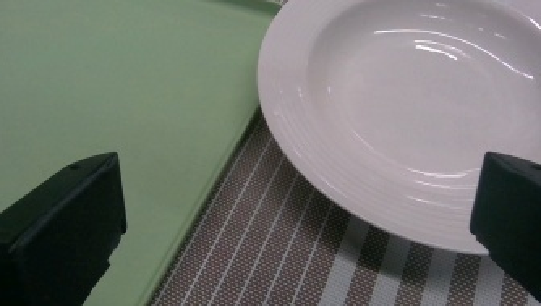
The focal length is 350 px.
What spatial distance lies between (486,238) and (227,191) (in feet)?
0.482

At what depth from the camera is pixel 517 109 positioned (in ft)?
0.720

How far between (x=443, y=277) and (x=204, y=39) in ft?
0.741

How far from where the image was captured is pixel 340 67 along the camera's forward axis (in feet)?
0.783

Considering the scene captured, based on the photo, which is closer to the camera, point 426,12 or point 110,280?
point 110,280

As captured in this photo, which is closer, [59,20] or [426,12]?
[426,12]

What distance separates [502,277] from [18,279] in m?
0.209

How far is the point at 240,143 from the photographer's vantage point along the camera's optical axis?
227 mm

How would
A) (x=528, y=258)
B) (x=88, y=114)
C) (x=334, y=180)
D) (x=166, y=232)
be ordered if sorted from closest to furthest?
(x=528, y=258) < (x=334, y=180) < (x=166, y=232) < (x=88, y=114)

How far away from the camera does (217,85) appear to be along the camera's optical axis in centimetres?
25.1

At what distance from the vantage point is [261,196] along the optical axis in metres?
0.210

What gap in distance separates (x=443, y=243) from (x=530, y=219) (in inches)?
3.59

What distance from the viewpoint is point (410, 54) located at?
24.3 centimetres

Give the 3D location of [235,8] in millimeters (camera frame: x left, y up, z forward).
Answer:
(29, 119, 285)

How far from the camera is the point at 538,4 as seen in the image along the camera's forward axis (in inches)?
8.99

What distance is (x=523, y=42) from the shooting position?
0.228 meters

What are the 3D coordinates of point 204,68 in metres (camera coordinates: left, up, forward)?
(0.049, 0.063, 0.258)
